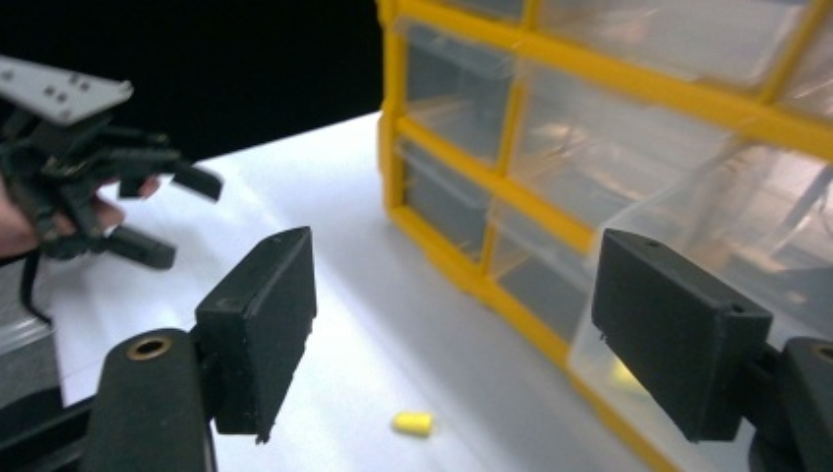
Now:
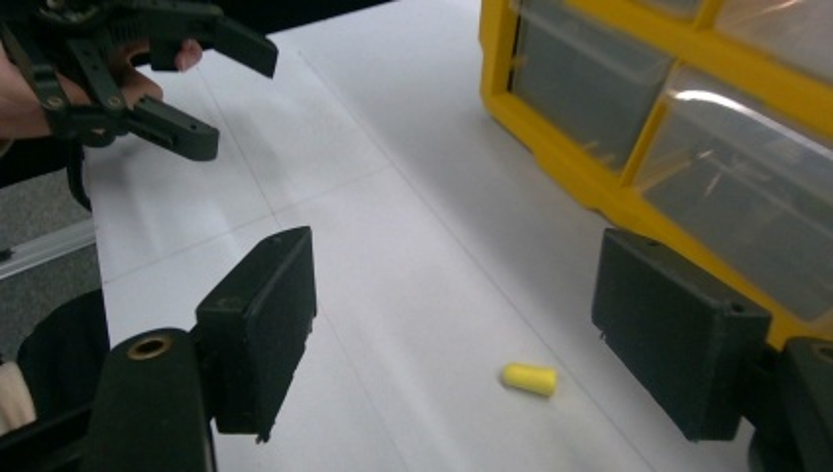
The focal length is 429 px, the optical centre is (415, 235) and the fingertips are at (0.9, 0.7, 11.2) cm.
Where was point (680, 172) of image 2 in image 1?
[519, 265]
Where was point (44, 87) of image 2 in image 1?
[44, 223]
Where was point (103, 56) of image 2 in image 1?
[87, 195]
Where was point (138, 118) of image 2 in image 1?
[111, 242]
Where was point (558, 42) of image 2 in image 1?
[430, 174]
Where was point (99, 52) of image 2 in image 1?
[85, 193]
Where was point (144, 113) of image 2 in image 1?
[117, 239]
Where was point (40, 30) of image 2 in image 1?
[40, 181]
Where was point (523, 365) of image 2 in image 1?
[408, 413]
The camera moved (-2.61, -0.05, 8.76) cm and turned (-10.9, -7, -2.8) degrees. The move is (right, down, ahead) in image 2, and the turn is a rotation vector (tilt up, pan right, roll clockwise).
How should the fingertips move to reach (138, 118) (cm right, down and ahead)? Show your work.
In image 1: (111, 242)
Lens distortion: small
Without the rotation = (111, 242) rotated by (10.9, 7, 2.8) degrees = (181, 149)
Shift in x = 181 − 138 = 43 px
Pixels from centre = 181 − 415 = -234 px
Depth = (focal length × move right − pixels from centre × move ahead) ÷ shift = (429 × (-2.61) − (-234) × 8.76) ÷ 43 = (-1119.69 − (-2049.84)) ÷ 43 = 930.15 ÷ 43 = 21.6 cm
Right of the camera ≈ -14.1 cm
Down from the camera ≈ -5.9 cm
From the fingertips = (right, down, depth) − fingertips = (-14.1, -5.9, 21.6) − (0.9, 0.7, 11.2) = (-15.0, -6.6, 10.4) cm
Is that point where the fingertips would close? no
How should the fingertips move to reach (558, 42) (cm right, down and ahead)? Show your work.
In image 1: (430, 174)
Lens distortion: small
Without the rotation = (430, 174) rotated by (10.9, 7, 2.8) degrees = (490, 88)
Shift in x = 490 − 558 = -68 px
Pixels from centre = 490 − 415 = 75 px
Depth = (focal length × move right − pixels from centre × move ahead) ÷ shift = (429 × (-2.61) − 75 × 8.76) ÷ (-68) = (-1119.69 − 657) ÷ (-68) = -1776.69 ÷ (-68) = 26.1 cm
Right of the camera = (x − centre x) × depth ÷ focal length = (558 − 415) × 26.1 ÷ 429 = 8.7 cm
Down from the camera = (y − centre y) × depth ÷ focal length = (42 − 235) × 26.1 ÷ 429 = -11.7 cm
From the fingertips = (right, down, depth) − fingertips = (8.7, -11.7, 26.1) − (0.9, 0.7, 11.2) = (7.8, -12.4, 14.9) cm
Is that point where the fingertips would close? no
